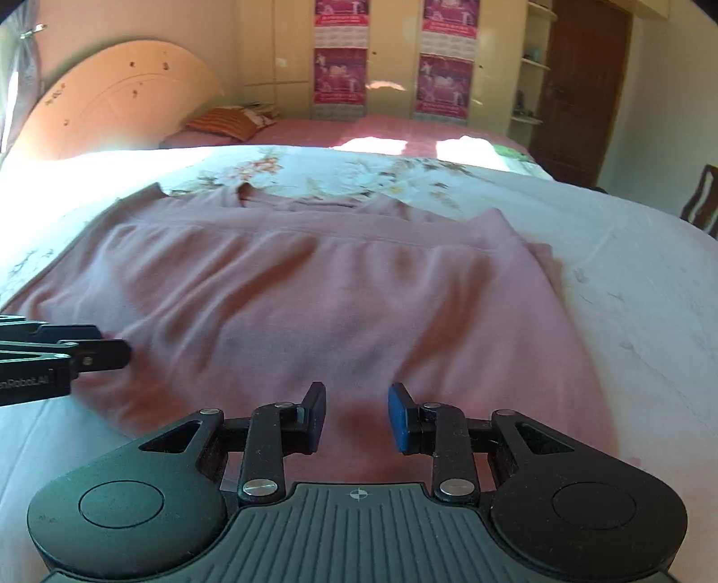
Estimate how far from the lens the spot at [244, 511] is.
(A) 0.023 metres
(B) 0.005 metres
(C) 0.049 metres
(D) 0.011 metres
C
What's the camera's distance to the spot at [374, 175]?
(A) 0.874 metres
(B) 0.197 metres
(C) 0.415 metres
C
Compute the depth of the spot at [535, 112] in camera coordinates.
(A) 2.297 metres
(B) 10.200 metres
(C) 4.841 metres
A
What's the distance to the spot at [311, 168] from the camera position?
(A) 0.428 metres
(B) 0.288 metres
A
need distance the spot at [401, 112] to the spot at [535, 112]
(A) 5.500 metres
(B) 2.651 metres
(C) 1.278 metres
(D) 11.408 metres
C
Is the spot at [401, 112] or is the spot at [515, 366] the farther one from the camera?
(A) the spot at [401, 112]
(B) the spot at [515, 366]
A
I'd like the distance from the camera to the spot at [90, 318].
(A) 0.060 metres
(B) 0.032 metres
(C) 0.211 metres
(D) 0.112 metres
C
